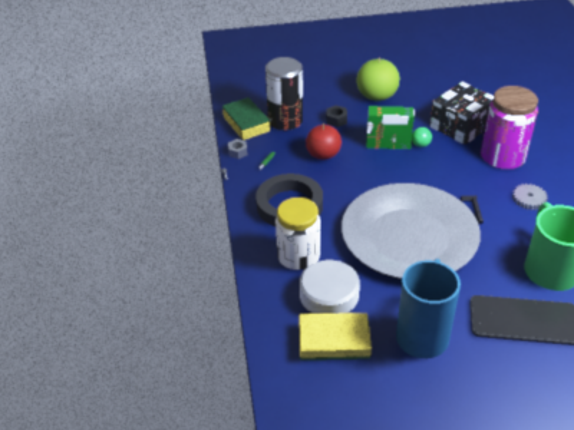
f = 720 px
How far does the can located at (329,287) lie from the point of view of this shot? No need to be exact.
Estimated at 40 inches.
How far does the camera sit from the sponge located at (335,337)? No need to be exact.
Depth: 38 inches.
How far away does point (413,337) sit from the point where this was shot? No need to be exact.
It's about 37 inches away.
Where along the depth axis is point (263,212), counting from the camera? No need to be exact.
Maybe 46 inches.
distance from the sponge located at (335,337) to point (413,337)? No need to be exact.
4 inches or so.
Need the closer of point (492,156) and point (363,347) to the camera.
It looks like point (363,347) is nearer.
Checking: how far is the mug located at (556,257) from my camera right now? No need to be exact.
It's roughly 39 inches from the lens.
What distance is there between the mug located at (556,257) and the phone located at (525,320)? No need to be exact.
Looks like 4 inches.
